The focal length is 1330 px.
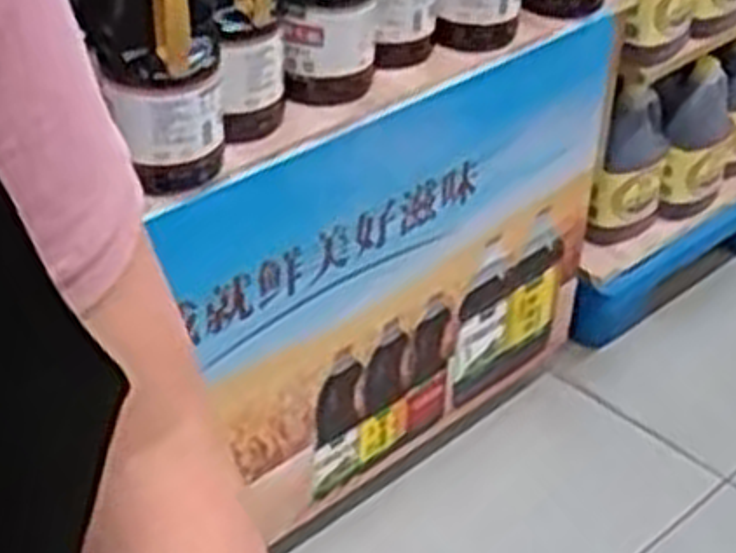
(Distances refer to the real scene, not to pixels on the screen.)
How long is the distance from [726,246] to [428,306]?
743mm

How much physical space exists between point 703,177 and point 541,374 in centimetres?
40.9

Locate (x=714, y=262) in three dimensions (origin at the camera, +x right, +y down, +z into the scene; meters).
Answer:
(0.568, -0.023, 2.163)

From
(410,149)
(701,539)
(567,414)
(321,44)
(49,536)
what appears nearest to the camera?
(49,536)

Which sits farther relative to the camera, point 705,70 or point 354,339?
point 705,70

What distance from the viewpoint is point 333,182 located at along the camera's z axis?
143.0 cm

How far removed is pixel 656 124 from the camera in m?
1.903

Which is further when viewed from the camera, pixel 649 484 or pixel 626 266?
pixel 626 266

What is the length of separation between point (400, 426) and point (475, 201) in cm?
31.0

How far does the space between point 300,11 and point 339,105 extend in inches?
4.70

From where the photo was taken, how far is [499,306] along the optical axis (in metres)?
1.731

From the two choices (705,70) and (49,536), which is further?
(705,70)

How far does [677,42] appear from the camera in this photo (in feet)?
5.915

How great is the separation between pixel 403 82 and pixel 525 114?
17.9 centimetres

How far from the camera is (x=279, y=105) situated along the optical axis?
134.3 cm

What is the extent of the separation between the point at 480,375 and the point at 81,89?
1.489 metres

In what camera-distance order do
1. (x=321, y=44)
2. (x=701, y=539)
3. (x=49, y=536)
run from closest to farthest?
(x=49, y=536) < (x=321, y=44) < (x=701, y=539)

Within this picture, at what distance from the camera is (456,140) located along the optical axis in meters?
1.536

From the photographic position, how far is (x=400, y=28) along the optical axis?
1430 millimetres

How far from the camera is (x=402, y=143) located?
1478mm

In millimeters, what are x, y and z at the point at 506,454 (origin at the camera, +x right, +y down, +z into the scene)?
(196, 251, 1877)

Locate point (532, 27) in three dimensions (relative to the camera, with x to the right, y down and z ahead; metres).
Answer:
(0.193, -0.292, 1.551)

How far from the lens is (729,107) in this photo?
2048mm
